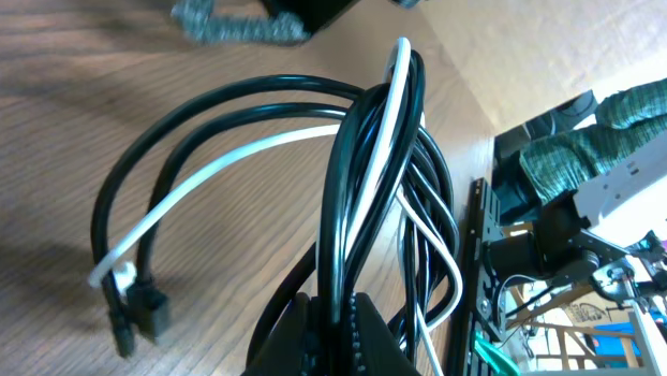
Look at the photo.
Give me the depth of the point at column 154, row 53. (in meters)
0.248
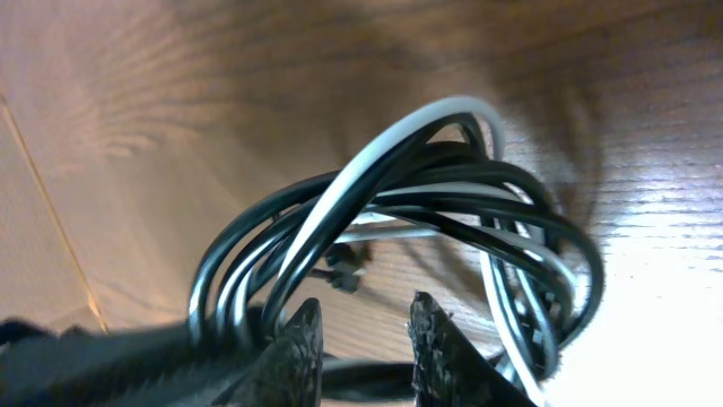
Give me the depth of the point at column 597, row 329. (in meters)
0.136
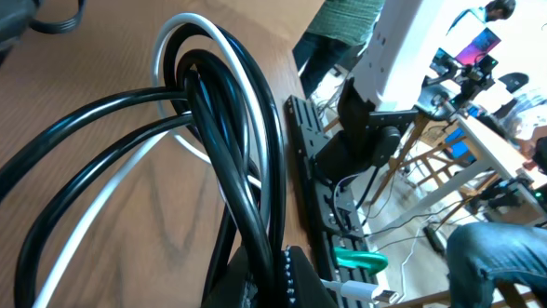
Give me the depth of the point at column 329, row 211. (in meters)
0.384
